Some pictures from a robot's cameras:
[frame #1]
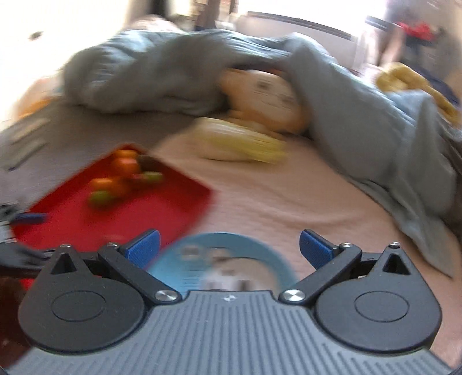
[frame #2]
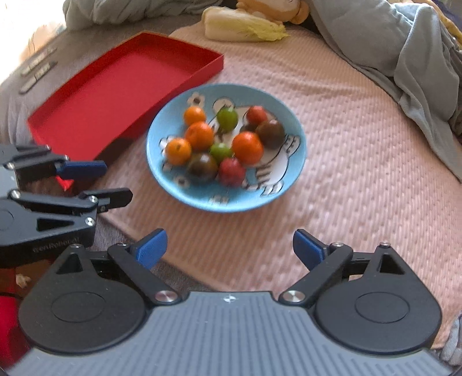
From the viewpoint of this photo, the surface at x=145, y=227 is 10in away.
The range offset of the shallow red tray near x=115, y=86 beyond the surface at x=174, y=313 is 12in.
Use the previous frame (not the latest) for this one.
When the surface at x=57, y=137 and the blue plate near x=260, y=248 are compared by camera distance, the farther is the surface at x=57, y=137.
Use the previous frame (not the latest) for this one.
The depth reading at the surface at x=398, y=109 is 18in.
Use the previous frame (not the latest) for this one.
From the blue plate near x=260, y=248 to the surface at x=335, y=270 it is 10in.
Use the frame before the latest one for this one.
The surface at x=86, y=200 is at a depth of 14in.
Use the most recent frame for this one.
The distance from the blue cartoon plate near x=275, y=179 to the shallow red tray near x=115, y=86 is 13in.
